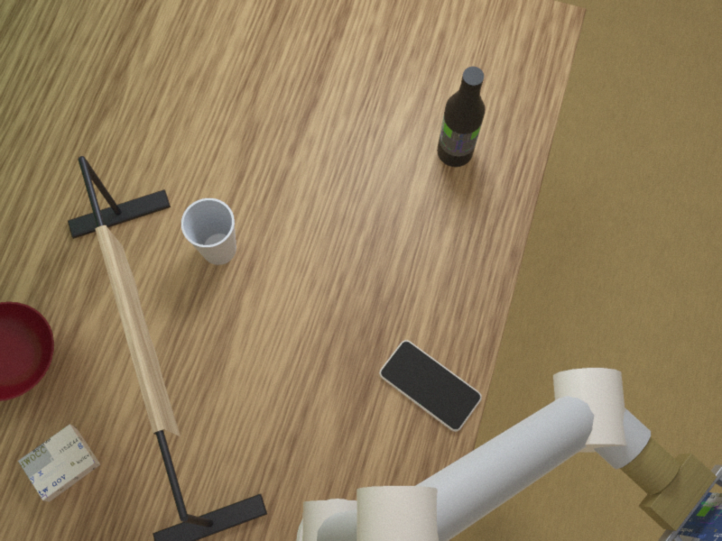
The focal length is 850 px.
- For this image, determine the depth of the box located at column 59, row 463.
[A] 172cm
[B] 344cm
[C] 121cm
[D] 243cm
- [C]
- Say the depth of the cup located at column 210, row 229.
[A] 133cm
[B] 205cm
- [A]
- What distance is the bottle located at column 462, row 120 from the camera at?
[A] 71cm
[B] 126cm
- [B]
